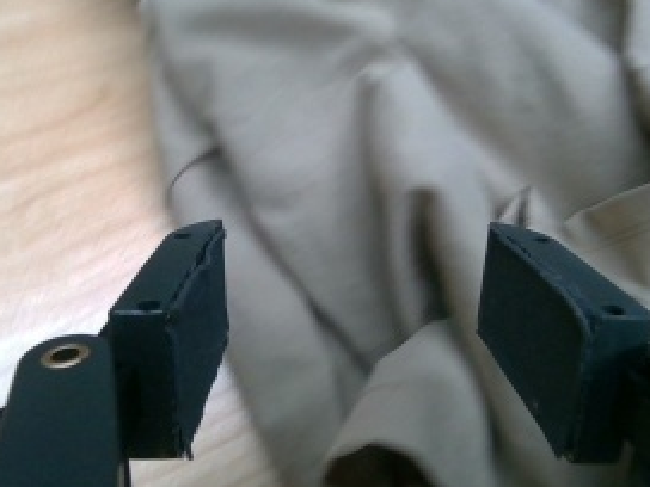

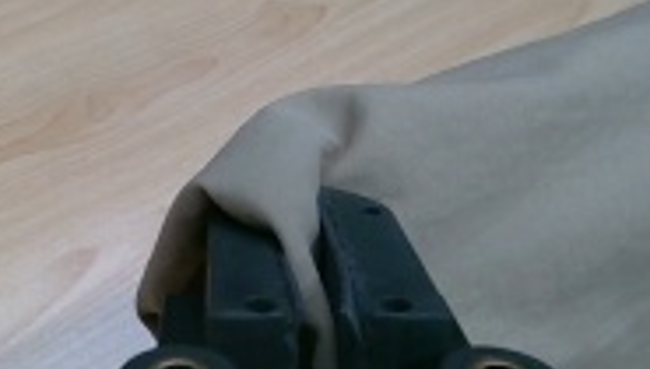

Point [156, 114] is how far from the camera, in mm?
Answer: 305
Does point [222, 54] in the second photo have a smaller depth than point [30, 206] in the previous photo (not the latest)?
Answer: nope
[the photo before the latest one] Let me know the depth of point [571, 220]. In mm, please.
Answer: 208
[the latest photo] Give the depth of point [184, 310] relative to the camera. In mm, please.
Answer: 88
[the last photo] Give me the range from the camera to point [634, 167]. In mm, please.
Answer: 145
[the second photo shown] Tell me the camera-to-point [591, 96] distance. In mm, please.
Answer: 150
